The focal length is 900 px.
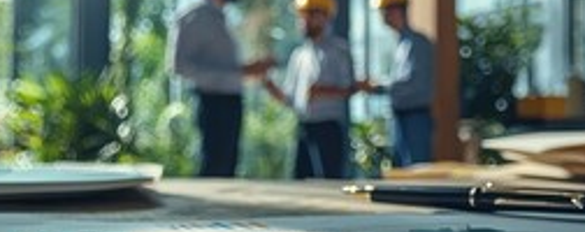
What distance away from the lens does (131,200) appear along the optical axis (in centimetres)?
76

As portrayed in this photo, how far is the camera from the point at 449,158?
4.96 metres

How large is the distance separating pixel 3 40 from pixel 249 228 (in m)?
4.86

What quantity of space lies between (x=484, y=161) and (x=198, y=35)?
2.10 metres

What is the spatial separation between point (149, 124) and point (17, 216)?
4.57 meters

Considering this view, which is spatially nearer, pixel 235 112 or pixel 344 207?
pixel 344 207

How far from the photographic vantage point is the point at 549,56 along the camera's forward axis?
8016 mm

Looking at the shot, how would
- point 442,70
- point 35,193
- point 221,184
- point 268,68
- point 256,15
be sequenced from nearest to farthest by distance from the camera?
1. point 35,193
2. point 221,184
3. point 268,68
4. point 442,70
5. point 256,15

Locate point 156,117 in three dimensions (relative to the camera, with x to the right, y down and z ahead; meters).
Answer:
(-0.79, 0.01, 5.23)

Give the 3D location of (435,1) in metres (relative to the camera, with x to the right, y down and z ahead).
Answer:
(0.78, -0.62, 4.90)

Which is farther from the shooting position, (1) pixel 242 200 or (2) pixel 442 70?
(2) pixel 442 70

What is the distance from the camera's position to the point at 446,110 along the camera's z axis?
499 centimetres

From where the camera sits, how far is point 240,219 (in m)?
0.60

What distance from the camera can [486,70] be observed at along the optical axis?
5.90 m

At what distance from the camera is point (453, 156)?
195 inches

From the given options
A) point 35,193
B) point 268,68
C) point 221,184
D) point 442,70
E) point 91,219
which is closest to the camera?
point 91,219

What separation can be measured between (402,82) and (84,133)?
1546 millimetres

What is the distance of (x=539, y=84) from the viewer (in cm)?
786

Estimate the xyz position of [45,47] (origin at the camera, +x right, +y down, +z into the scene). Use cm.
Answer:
(-138, -38, 504)

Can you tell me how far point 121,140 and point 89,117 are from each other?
20 cm

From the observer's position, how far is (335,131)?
429 centimetres

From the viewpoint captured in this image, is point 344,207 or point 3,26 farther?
point 3,26

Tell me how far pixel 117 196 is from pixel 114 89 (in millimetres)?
3644
